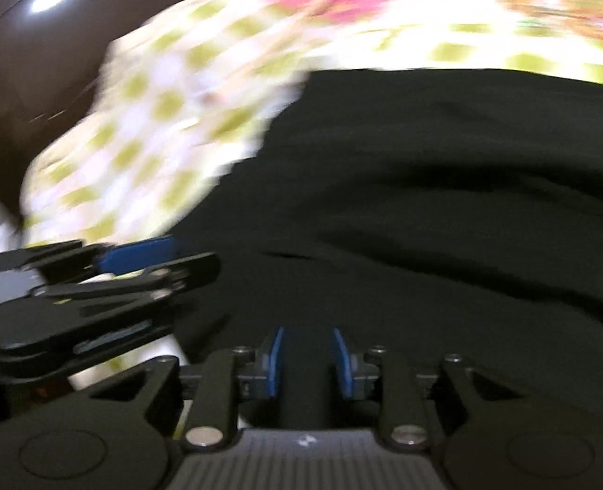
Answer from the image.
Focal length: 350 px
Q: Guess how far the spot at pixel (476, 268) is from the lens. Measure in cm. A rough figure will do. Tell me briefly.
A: From the viewpoint of this photo, the spot at pixel (476, 268) is 20 centimetres away.
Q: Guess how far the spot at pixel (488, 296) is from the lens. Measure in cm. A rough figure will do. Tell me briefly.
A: From the viewpoint of this photo, the spot at pixel (488, 296) is 19 centimetres away.
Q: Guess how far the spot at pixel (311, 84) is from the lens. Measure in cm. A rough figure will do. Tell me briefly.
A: From the viewpoint of this photo, the spot at pixel (311, 84) is 42 centimetres away.
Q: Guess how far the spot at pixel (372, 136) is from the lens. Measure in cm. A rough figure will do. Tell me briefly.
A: From the viewpoint of this photo, the spot at pixel (372, 136) is 30 centimetres away.
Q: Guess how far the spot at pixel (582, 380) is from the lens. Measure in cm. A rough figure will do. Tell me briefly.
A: From the viewpoint of this photo, the spot at pixel (582, 380) is 14 centimetres away.
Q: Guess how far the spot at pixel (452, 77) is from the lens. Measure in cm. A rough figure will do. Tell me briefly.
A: From the viewpoint of this photo, the spot at pixel (452, 77) is 34 centimetres away.
